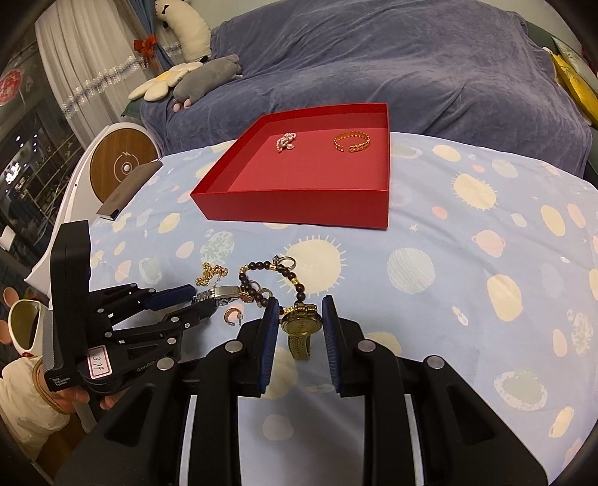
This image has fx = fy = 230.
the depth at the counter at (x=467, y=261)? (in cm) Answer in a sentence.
The counter at (x=467, y=261) is at a depth of 18 cm.

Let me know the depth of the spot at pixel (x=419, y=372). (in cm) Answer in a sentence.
The spot at pixel (x=419, y=372) appears at a camera distance of 6 cm.

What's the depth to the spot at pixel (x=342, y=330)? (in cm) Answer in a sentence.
The spot at pixel (x=342, y=330) lies at roughly 9 cm from the camera.

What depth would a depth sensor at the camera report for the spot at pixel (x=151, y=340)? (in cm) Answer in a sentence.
The z-distance from the camera to the spot at pixel (x=151, y=340) is 14 cm.

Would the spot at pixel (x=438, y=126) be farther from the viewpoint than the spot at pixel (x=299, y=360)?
yes

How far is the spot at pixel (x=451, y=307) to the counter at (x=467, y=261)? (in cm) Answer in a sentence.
A straight line from the spot at pixel (x=451, y=307) to the counter at (x=467, y=261) would be 5 cm long.

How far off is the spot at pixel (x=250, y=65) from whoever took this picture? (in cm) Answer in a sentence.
From the viewpoint of this photo, the spot at pixel (x=250, y=65) is 107 cm away.

